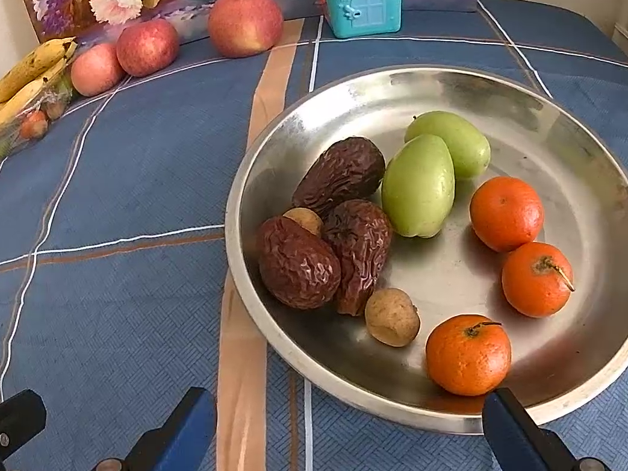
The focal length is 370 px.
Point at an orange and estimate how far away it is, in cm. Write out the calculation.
Pixel: (467, 352)
Edges: (468, 314), (468, 396)
Apparent size = 396 - 314 = 82 px
Physical size ~ 3.3 cm
Depth = focal length * physical size / apparent size = 370 * 3.3 / 82 = 14.9 cm
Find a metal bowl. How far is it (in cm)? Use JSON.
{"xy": [567, 357], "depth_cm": 15.0}
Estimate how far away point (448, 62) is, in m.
0.266
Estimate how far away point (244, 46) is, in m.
0.286
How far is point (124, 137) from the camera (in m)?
0.267
